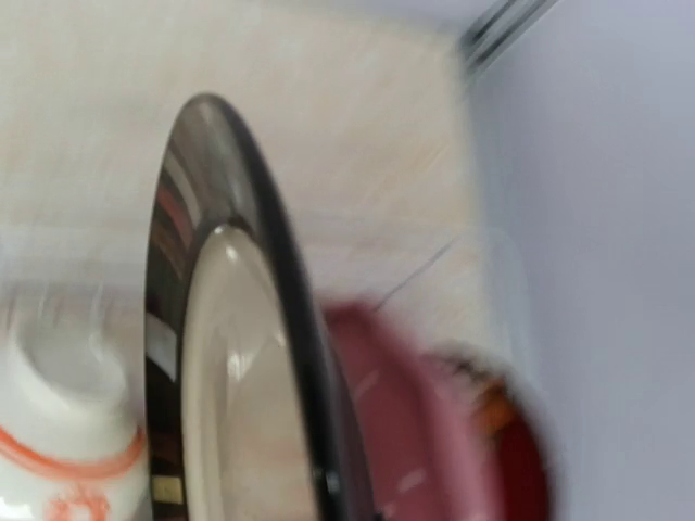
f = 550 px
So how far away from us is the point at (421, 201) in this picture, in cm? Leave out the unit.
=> 43.5
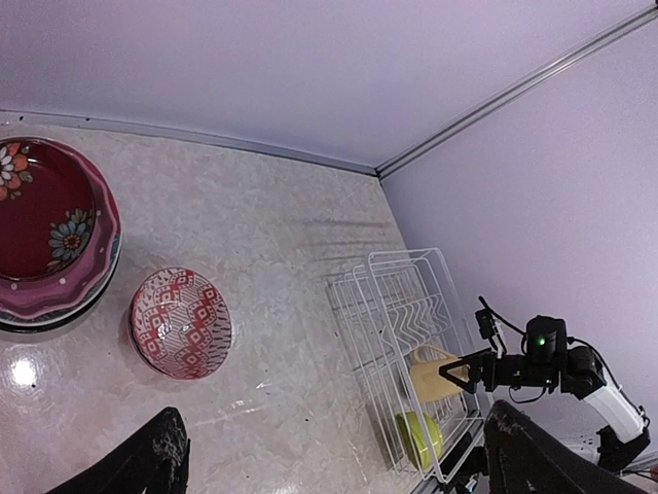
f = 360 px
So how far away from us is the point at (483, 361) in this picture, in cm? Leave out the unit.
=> 56.1
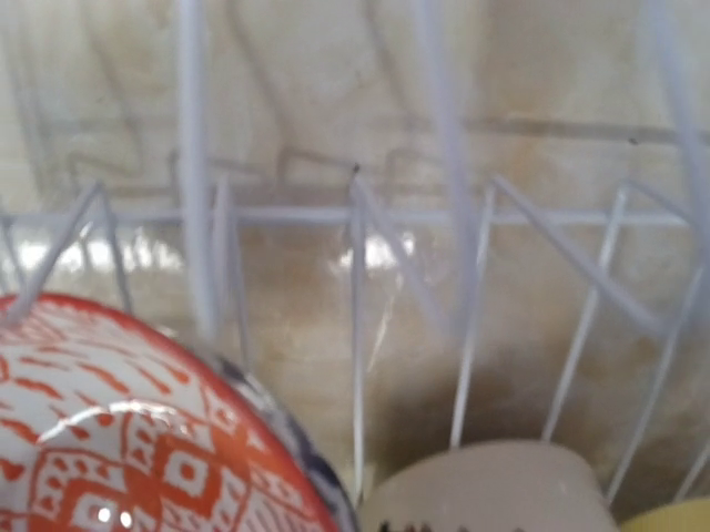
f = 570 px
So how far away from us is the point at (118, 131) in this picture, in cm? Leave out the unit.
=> 14.3
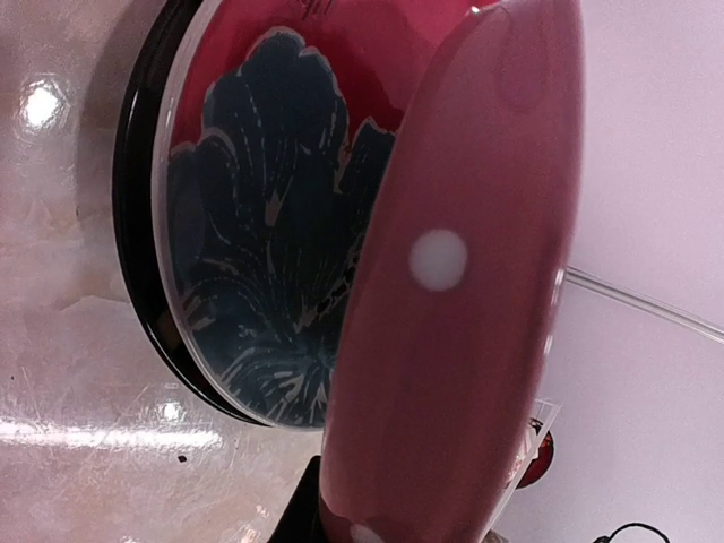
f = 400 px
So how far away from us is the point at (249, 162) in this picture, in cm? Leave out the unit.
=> 10.2
